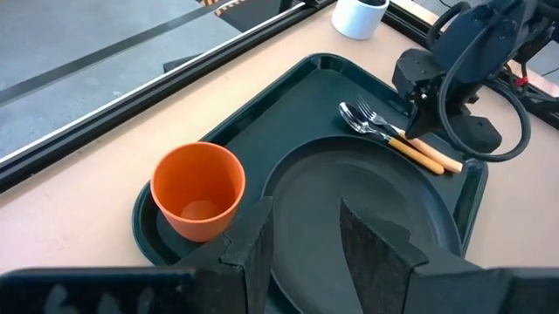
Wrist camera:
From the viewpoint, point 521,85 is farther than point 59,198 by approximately 26.1 cm.
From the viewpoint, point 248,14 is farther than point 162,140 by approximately 158.9 cm.
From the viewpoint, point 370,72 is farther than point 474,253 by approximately 16.4 cm.
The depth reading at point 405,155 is 44.3 cm.
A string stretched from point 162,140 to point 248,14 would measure 187.5 cm.
